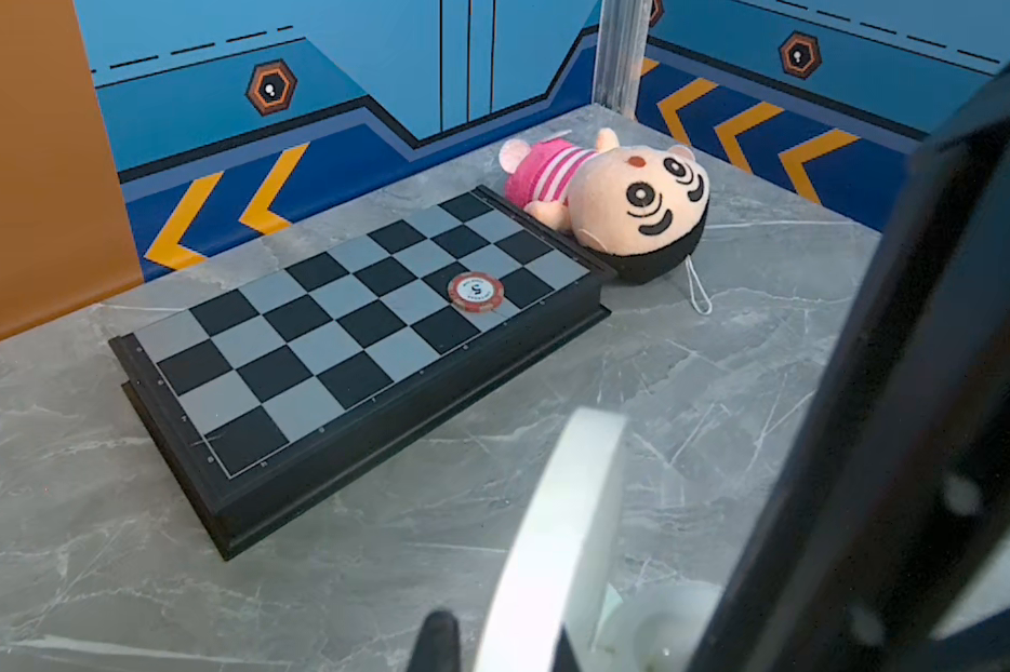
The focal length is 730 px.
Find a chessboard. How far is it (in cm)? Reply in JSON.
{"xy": [283, 386], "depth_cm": 44.2}
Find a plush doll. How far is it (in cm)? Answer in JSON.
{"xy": [622, 197], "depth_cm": 56.3}
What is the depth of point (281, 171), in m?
0.661
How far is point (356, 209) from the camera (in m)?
0.688
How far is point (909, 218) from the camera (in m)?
0.092
